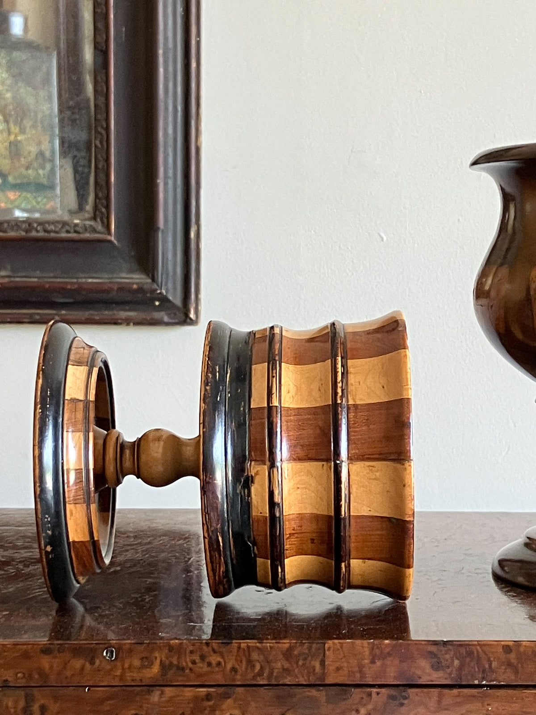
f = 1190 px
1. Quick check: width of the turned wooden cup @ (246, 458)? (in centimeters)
13.7
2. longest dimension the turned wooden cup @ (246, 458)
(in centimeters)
20.4
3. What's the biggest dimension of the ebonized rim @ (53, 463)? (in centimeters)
15.1
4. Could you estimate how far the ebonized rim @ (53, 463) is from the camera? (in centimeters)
64.2
